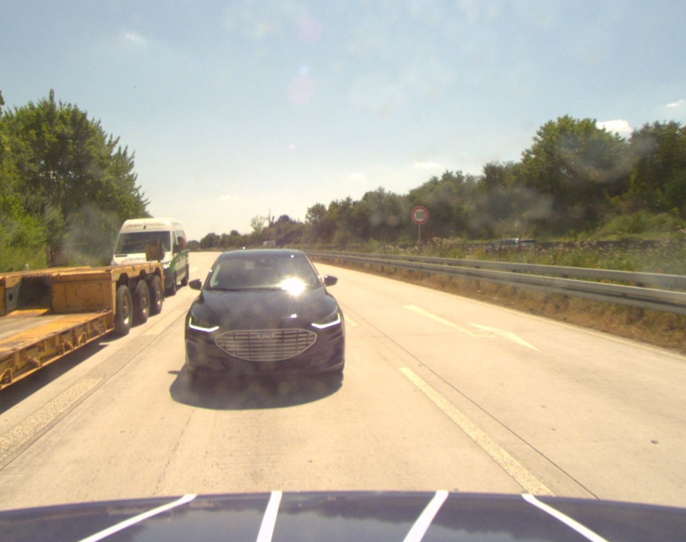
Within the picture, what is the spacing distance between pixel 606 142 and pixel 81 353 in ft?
129

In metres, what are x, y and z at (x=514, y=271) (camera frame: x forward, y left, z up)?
(12.44, -3.99, 0.04)

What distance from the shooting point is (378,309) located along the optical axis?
1197 cm

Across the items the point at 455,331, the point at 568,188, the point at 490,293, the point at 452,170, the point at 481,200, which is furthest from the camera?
the point at 452,170

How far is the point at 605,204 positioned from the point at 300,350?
34.9 meters

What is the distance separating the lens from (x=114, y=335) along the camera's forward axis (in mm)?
7862

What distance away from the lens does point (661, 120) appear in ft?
101

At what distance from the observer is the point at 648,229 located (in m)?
29.6

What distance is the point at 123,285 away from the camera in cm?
869

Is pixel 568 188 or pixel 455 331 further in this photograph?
pixel 568 188

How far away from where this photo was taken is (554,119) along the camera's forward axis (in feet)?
134

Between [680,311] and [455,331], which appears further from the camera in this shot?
[455,331]

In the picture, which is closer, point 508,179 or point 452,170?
point 508,179

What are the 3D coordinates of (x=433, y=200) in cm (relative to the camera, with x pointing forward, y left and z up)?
(5486, -929, 775)

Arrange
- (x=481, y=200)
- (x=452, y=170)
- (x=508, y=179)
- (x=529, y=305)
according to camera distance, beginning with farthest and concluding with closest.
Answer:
(x=452, y=170), (x=481, y=200), (x=508, y=179), (x=529, y=305)

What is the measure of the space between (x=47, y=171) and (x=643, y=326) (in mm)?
41304

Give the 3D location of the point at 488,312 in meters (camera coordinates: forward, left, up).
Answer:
(11.39, -3.08, -0.88)

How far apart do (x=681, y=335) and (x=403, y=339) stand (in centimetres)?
392

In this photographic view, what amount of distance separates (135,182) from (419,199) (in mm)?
33039

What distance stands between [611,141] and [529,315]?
32.0 meters

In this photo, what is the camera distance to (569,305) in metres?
10.6

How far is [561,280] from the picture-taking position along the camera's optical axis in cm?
1056

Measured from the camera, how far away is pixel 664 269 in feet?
31.1
